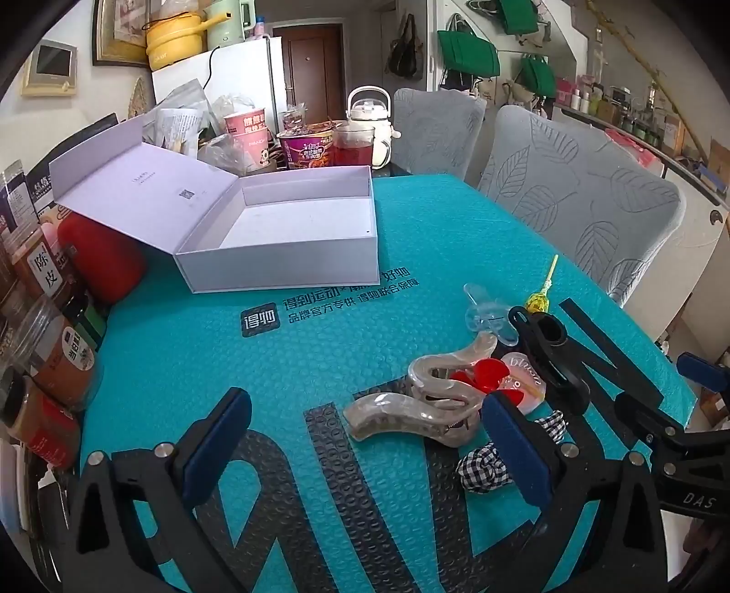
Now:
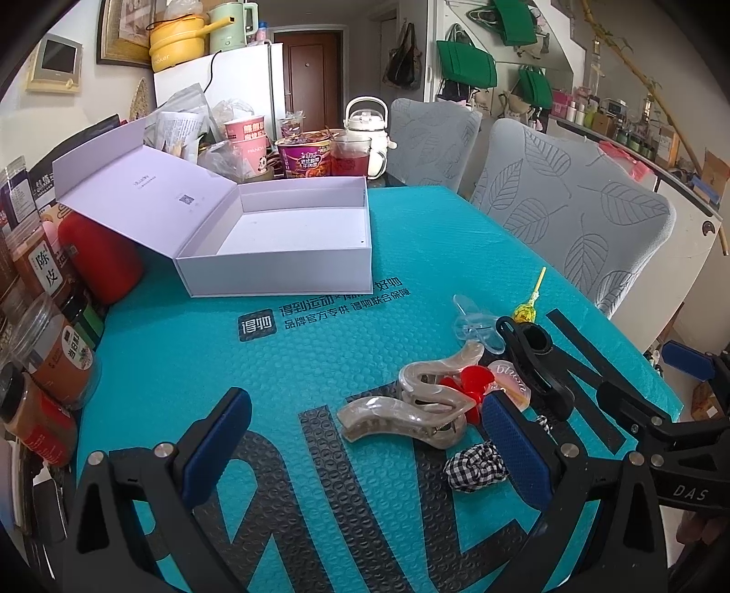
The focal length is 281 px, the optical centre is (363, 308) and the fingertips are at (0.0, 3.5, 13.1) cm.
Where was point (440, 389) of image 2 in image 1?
[453, 384]
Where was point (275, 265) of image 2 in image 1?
[278, 258]
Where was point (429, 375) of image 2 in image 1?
[440, 369]
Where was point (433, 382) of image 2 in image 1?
[445, 376]
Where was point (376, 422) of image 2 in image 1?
[385, 420]
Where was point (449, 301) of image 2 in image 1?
[460, 290]
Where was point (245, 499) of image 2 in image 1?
[249, 502]
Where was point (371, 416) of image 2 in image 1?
[379, 413]
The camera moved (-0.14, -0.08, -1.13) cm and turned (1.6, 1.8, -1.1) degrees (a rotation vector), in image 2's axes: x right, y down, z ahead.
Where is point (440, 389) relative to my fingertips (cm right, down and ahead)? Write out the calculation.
Match in image 1: (453, 384)
Lens distortion: small
Without the rotation = (453, 384) rotated by (-1.6, -1.8, 1.1) degrees = (442, 393)
Parallax in y = 393 − 389 = 4 px, too small to triangulate
Estimated depth ≈ 18.0 cm
Right of the camera ≈ 5.3 cm
Down from the camera ≈ 5.5 cm
Offset = (right, down, depth) − fingertips = (5.3, 5.5, 18.0) − (0.0, 3.5, 13.1) = (5.3, 2.0, 4.9) cm
Is that point where the fingertips would close? no
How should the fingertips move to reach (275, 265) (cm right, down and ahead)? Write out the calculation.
Match in image 1: (278, 258)
Lens distortion: small
Without the rotation = (278, 258) rotated by (-1.6, -1.8, 1.1) degrees = (270, 264)
Parallax in x = 270 − 275 = -5 px, too small to triangulate
Estimated depth ≈ 27.1 cm
Right of the camera ≈ -8.9 cm
Down from the camera ≈ -4.3 cm
Offset = (right, down, depth) − fingertips = (-8.9, -4.3, 27.1) − (0.0, 3.5, 13.1) = (-8.9, -7.8, 14.0) cm
Is that point where the fingertips would close? no
